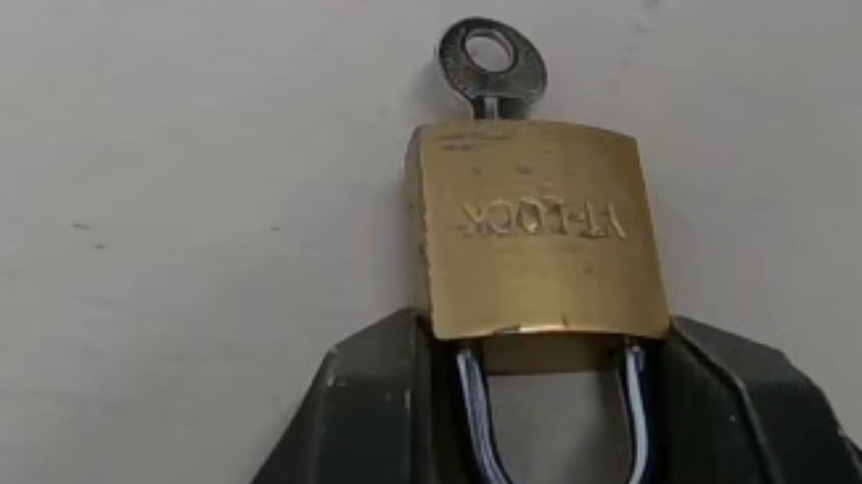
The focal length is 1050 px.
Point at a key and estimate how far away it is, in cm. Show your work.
Location: (485, 67)
Edge pixels: (442, 68), (546, 68)
Size in the image = 546 − 442 = 104 px
Real size ≈ 1.1 cm
Depth = focal length × real size / size in the image = 1050 × 1.1 / 104 = 11.1 cm
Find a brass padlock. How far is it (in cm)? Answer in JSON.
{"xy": [538, 234], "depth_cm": 9.3}
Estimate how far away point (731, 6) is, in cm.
11.9
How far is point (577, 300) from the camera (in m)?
0.091
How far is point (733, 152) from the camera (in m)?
0.111
